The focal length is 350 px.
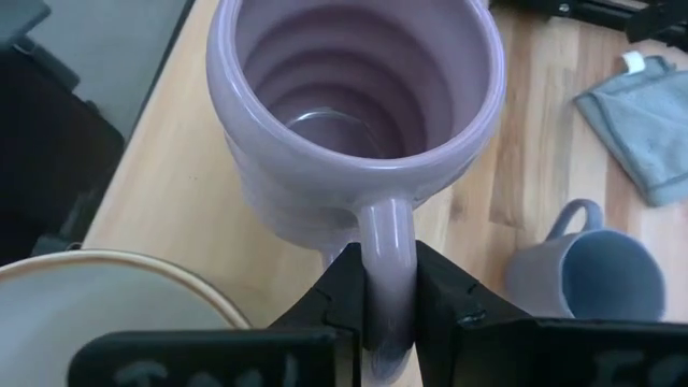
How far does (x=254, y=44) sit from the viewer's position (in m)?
0.12

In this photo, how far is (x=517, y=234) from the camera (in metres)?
0.37

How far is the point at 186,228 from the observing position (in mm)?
201

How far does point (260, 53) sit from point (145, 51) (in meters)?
1.28

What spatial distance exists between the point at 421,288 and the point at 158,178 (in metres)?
0.18

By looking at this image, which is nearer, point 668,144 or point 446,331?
point 446,331

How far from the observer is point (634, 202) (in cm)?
39.4

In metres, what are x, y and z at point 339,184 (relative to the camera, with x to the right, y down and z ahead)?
(-0.002, -0.003, 0.087)

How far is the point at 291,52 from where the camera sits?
0.14m

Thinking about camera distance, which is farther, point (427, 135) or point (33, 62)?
point (33, 62)

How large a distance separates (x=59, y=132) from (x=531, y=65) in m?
0.83

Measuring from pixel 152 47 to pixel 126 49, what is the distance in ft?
0.27

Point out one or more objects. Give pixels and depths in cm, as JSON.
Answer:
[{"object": "lilac-purple ribbed mug", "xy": [360, 119], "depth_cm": 17.7}]

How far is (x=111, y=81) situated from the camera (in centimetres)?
111.0

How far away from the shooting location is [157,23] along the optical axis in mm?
1184

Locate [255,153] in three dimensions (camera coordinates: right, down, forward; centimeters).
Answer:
(-2.2, -1.0, 8.6)

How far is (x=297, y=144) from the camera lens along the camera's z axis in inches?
3.26
